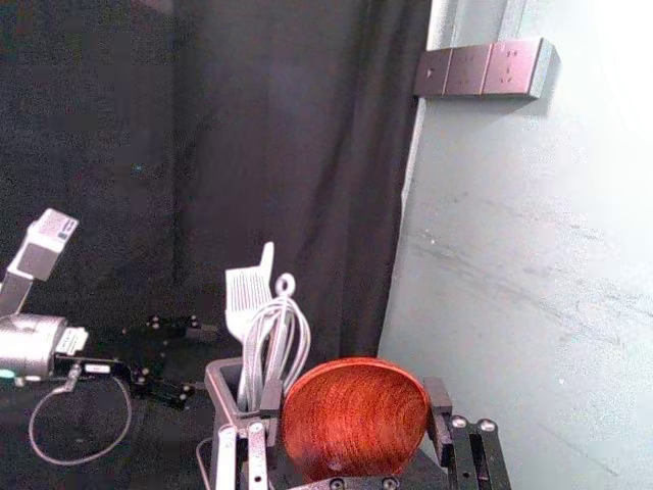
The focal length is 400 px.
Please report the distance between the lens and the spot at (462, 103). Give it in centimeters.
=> ~79.4 centimeters
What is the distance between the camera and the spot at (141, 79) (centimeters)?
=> ~68.7 centimeters
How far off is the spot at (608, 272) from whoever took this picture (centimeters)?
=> ~59.2 centimeters
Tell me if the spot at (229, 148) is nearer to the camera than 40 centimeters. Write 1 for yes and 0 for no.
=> 0
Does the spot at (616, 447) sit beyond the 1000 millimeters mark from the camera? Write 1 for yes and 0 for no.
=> 0
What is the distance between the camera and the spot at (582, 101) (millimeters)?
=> ~616 millimeters
